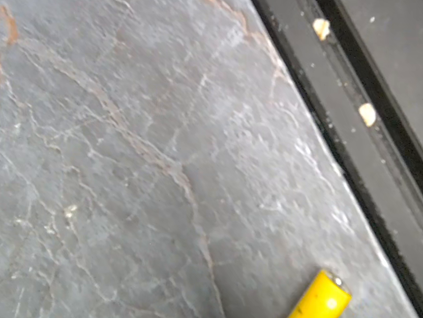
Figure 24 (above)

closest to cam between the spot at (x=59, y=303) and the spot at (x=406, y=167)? the spot at (x=406, y=167)
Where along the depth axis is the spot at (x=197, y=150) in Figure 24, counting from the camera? ~10.6 cm
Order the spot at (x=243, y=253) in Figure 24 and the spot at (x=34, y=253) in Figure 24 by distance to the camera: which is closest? the spot at (x=243, y=253) in Figure 24
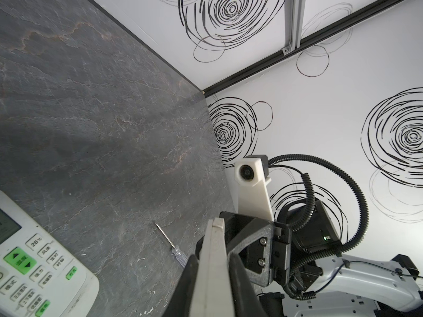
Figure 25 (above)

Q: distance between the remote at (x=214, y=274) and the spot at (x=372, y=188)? ~81.9 cm
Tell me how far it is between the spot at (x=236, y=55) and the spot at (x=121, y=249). ~70.7 cm
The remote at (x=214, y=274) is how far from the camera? ~7.5 cm
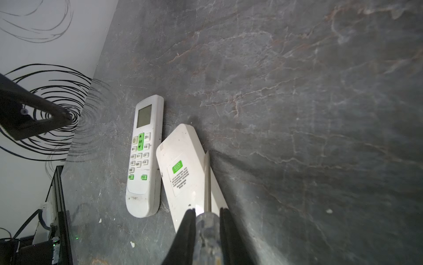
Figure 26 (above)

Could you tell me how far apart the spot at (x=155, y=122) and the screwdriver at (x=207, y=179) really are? ~11.3 cm
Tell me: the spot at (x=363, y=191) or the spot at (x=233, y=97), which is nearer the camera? the spot at (x=363, y=191)
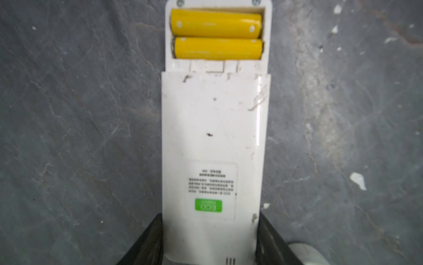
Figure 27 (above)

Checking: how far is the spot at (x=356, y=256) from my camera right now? ~9.0 cm
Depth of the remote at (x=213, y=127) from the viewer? ~7.4 cm
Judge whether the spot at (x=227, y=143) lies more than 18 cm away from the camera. no
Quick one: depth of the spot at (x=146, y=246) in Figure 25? ~30.2 cm
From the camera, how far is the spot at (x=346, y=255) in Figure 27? ~9.1 cm
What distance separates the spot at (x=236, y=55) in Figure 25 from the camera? ~69.9 cm
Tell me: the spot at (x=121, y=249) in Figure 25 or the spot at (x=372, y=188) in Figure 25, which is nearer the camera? the spot at (x=121, y=249) in Figure 25
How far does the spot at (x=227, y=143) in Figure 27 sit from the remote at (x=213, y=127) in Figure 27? ~1.0 cm
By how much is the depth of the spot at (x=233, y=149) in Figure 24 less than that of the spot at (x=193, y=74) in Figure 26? 8.5 cm
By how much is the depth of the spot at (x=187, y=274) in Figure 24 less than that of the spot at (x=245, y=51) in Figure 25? 58.6 cm
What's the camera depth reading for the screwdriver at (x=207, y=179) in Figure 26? ~11.5 cm
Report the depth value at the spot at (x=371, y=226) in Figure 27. ~8.7 cm
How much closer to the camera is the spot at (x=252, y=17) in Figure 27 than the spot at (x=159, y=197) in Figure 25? 29.5 cm
